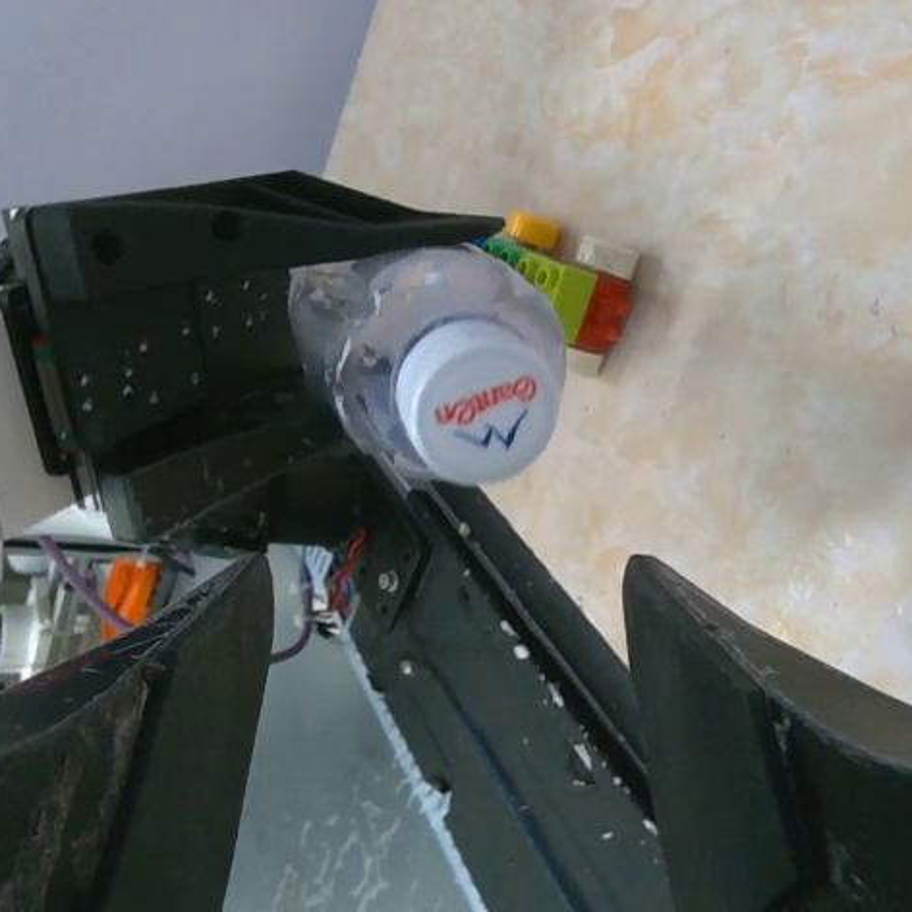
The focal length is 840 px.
* **object width the white cap near [480, 389]:** 0.033 m
* **Euclidean distance the white cap near [480, 389] to the bottle near [427, 333]:** 0.018 m
